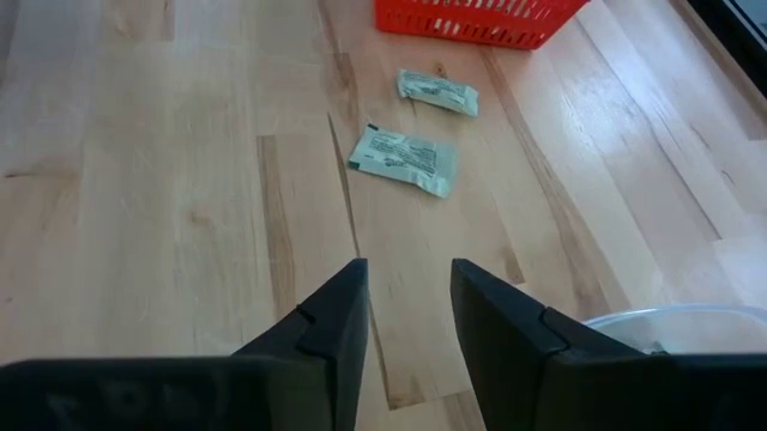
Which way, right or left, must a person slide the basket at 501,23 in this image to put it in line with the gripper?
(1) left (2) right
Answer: 1
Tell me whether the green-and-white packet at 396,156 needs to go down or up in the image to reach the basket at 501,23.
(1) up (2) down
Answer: 1
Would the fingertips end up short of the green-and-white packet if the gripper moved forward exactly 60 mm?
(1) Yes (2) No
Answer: 1
